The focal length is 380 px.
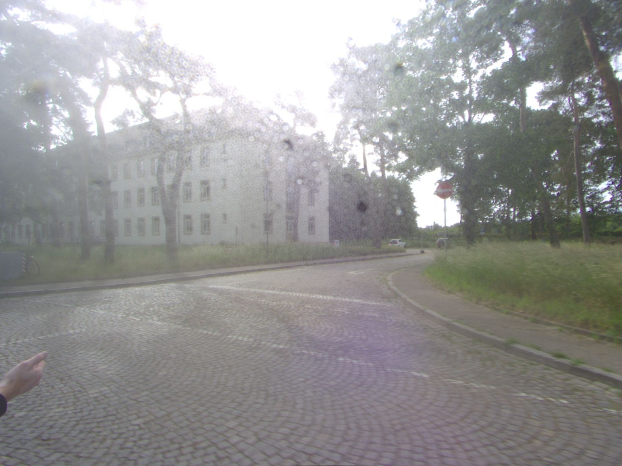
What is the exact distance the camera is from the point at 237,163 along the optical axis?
39460mm

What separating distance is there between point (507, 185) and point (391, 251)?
21.0m

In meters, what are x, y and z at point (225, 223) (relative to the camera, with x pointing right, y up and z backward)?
(-8.93, 1.00, -40.46)

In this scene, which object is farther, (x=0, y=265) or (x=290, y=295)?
(x=0, y=265)

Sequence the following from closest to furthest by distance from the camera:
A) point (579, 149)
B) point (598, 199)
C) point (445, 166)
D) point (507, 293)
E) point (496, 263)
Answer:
point (507, 293), point (496, 263), point (445, 166), point (579, 149), point (598, 199)

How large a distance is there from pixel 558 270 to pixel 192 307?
7.71 metres

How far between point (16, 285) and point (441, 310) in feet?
44.6

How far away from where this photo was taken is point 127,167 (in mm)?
51101

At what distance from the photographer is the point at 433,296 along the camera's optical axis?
9598 millimetres

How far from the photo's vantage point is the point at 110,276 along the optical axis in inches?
597

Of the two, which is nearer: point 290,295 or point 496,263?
point 496,263

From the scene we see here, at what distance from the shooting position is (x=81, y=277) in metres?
14.6

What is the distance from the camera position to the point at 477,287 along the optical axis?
9.14 meters

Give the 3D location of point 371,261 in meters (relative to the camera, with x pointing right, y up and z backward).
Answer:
(4.27, -1.91, -26.55)

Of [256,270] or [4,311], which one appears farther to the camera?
[256,270]

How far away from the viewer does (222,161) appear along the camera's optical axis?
40.8 meters

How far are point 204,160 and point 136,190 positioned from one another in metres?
12.4

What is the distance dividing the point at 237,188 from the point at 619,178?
81151 mm

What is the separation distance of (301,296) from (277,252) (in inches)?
567

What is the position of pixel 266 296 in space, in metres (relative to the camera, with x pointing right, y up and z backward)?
(-1.18, -1.64, -10.22)

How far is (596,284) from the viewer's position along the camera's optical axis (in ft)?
20.0

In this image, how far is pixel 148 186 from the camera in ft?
158

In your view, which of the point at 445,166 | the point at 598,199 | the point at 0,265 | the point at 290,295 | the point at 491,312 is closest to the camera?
the point at 491,312
